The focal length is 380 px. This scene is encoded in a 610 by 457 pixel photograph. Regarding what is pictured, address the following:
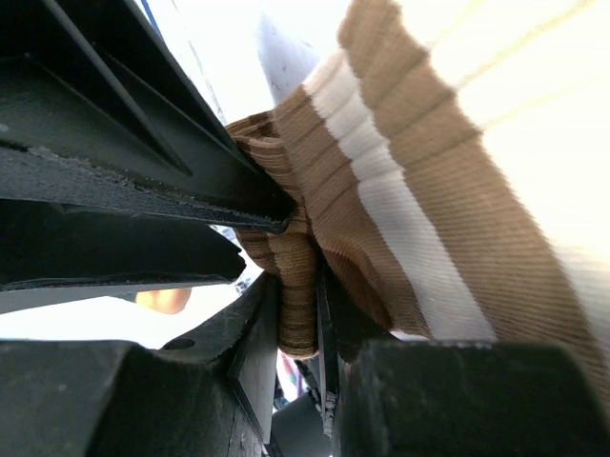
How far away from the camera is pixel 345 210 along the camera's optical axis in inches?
4.15

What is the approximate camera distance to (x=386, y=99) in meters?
0.07

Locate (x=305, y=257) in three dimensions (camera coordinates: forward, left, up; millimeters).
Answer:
(124, 2, -10)

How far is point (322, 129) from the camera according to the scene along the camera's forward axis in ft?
0.30

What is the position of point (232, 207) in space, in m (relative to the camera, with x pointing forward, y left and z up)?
(0.101, 0.022, 0.005)

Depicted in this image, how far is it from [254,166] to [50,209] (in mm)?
62

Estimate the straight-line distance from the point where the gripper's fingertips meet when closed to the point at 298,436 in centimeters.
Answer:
26.4

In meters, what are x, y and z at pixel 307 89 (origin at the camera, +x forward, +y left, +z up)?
(0.089, 0.001, 0.033)

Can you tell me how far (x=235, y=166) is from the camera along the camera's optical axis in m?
0.11

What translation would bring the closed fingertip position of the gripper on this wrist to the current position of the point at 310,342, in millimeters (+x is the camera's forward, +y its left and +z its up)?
(-24, -4, -20)

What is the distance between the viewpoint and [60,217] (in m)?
0.11

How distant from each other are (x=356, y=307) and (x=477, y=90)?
6.2cm

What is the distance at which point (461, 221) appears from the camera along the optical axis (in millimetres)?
67

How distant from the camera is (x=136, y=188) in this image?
8.3cm

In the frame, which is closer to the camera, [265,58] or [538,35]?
[538,35]

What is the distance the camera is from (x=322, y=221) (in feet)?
0.37

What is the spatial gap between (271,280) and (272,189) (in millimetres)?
31

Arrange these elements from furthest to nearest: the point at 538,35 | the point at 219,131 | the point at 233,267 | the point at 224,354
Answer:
the point at 233,267 → the point at 219,131 → the point at 224,354 → the point at 538,35

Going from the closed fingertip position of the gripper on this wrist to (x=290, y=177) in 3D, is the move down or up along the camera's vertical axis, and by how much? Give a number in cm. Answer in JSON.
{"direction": "up", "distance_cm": 3.3}

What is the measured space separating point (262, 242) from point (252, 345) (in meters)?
0.05

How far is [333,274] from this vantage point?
0.423 feet

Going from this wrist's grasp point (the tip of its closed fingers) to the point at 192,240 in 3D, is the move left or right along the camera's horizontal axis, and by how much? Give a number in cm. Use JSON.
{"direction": "left", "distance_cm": 3.8}

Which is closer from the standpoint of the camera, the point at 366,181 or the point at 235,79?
the point at 366,181

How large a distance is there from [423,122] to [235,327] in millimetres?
59

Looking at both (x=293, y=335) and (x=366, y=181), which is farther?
(x=293, y=335)

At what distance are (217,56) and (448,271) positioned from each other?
16.2 centimetres

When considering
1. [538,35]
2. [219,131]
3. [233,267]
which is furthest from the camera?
[233,267]
